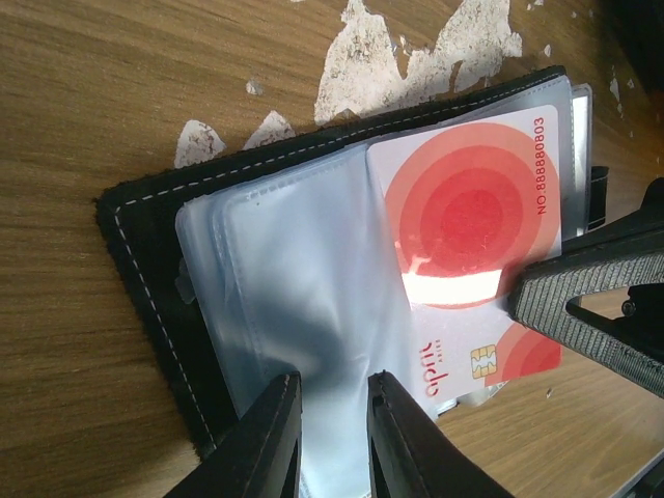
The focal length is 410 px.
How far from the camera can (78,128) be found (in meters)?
0.071

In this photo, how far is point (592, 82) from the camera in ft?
0.595

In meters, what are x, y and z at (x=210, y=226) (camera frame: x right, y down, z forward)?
(-0.022, -0.005, 0.076)

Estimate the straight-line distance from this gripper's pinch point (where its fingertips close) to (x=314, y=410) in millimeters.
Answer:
7

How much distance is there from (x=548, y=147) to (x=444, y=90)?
35 millimetres

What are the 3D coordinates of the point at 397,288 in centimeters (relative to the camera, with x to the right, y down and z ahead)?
(1.8, 1.0, 11.0)

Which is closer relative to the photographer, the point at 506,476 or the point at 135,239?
the point at 135,239

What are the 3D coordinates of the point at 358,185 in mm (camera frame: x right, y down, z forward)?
(7, -16, 96)

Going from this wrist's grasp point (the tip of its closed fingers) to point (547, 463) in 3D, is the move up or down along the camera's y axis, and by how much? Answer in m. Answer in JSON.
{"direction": "down", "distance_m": 0.079}

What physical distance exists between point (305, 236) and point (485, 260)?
5.9cm

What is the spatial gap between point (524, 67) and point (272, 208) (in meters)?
0.122

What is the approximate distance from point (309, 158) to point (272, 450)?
2.38 inches

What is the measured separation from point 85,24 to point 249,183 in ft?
0.126

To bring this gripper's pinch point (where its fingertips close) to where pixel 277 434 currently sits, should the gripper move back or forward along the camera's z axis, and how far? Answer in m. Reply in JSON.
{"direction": "back", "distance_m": 0.026}

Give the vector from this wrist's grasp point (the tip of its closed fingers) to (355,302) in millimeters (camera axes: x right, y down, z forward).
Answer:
(5, -22, 4)

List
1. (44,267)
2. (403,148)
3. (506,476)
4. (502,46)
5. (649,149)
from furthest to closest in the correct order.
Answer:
(649,149) → (506,476) → (502,46) → (403,148) → (44,267)

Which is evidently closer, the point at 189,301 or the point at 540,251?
the point at 189,301

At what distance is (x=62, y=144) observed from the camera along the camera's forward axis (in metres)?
0.070

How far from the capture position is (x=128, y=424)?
8.4 cm

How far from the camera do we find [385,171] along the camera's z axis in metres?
0.101

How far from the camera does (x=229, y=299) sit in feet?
0.266

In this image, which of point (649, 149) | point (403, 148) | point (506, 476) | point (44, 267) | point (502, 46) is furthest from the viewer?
point (649, 149)

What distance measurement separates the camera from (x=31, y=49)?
66 millimetres

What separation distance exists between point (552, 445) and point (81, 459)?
22.7 centimetres

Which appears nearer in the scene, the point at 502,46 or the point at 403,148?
the point at 403,148

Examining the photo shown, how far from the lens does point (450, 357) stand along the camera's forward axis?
12.4 centimetres

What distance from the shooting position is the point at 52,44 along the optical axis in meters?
0.067
